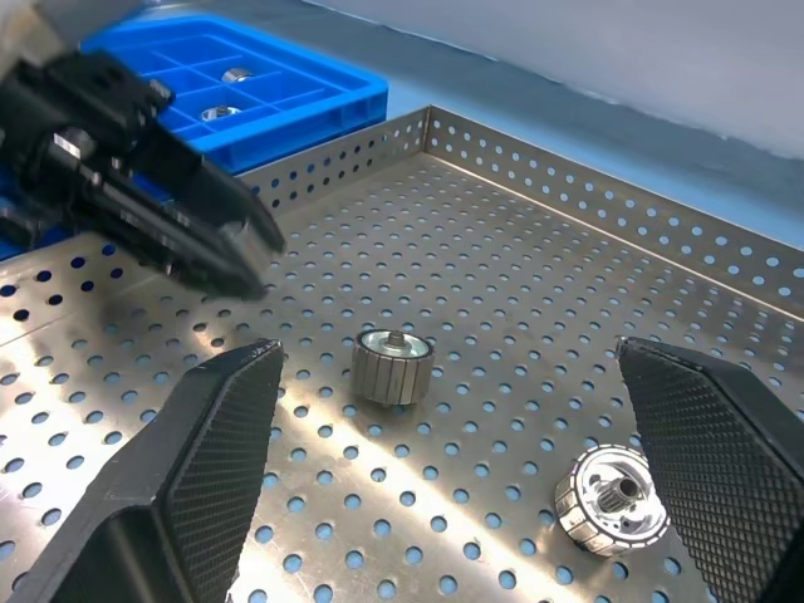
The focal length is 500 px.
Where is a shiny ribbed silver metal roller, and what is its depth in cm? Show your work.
Pixel: (392, 361)
Edge pixels: (354, 359), (430, 376)
Apparent span = √((430 - 354)² + (376 - 359)²) = 78 px
Physical span ≈ 3.5 cm
Distance from the camera = focal length · physical span / apparent span = 500 · 3.5 / 78 = 22.4 cm
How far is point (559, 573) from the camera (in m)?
0.19
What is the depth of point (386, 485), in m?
0.21
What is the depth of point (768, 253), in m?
0.32
